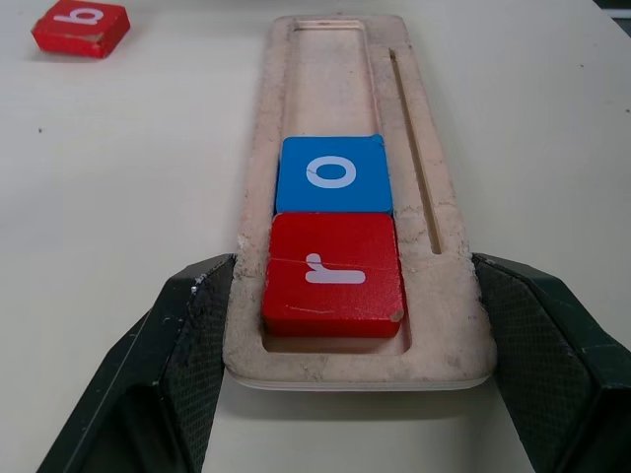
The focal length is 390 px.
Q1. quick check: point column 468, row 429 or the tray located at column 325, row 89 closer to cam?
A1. point column 468, row 429

